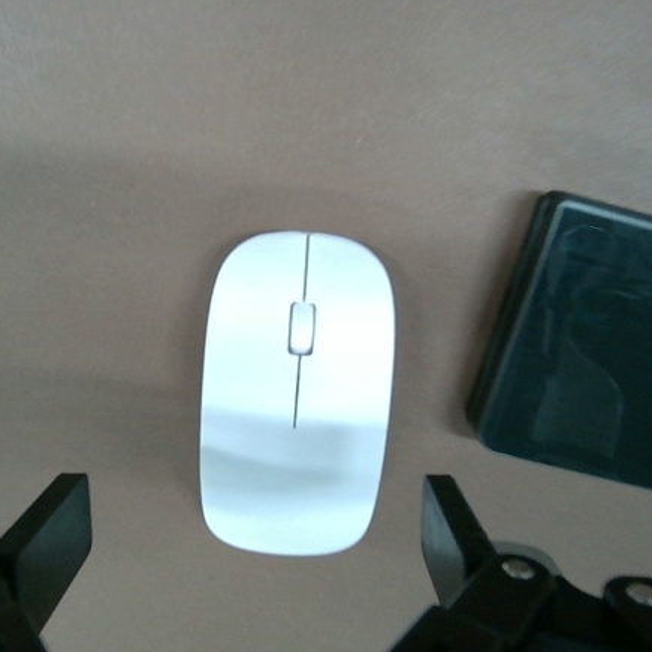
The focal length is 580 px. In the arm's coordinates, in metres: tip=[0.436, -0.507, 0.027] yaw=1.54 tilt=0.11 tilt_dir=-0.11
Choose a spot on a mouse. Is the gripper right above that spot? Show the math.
Mouse: at (299, 391)
Going straight down, the gripper lands at: (259, 500)
Offset right in the image ≈ 0.013 m
Offset up in the image ≈ 0.035 m
Image right, in the arm's axes = (cos(yaw), sin(yaw)) = (cos(1.54), sin(1.54)) = (0.031, 1.000)
Image up, in the arm's axes = (-sin(yaw), cos(yaw)) = (-1.000, 0.031)
Move = offset right × image right + offset up × image up = 0.013 × (0.031, 1.000) + 0.035 × (-1.000, 0.031) = (-0.035, 0.014) m
Goal = tip + move = (0.436, -0.507) + (-0.035, 0.014) = (0.401, -0.493) m
Length of the move = √((-0.035)² + 0.014²) = 0.038 m
Lined up (within 0.02 m)? 0.038 ≥ 0.02, so no
